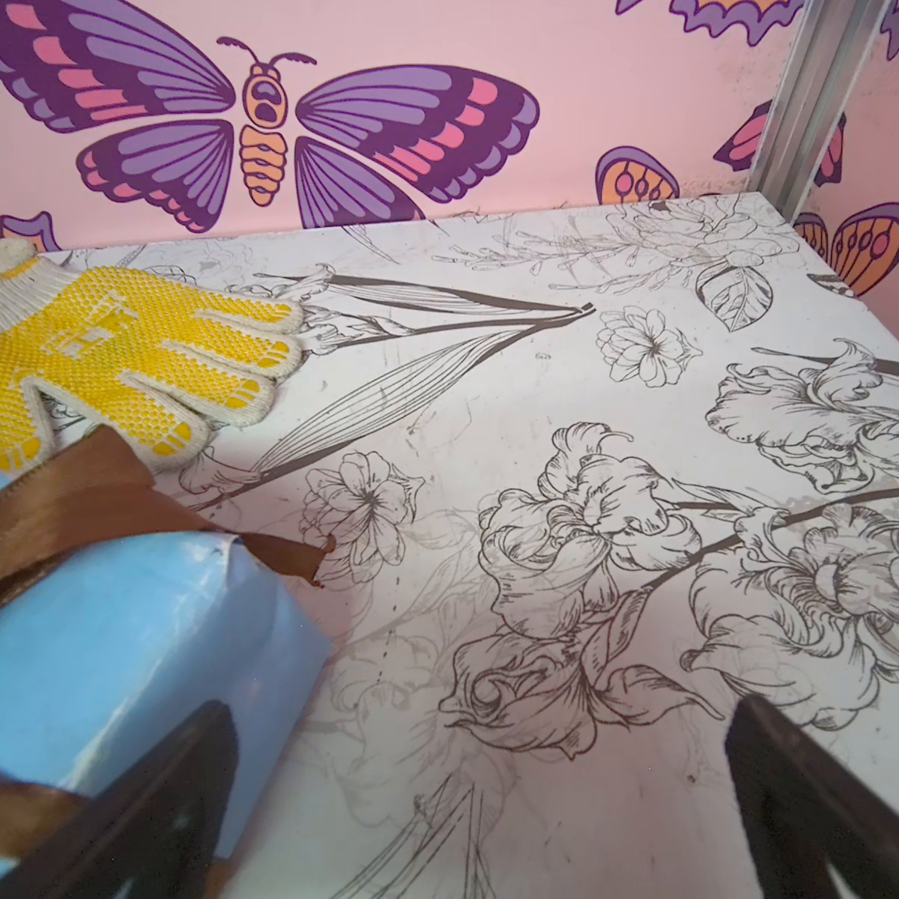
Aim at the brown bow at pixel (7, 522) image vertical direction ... up
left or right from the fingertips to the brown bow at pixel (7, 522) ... left
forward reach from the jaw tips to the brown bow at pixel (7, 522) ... 3.5 cm
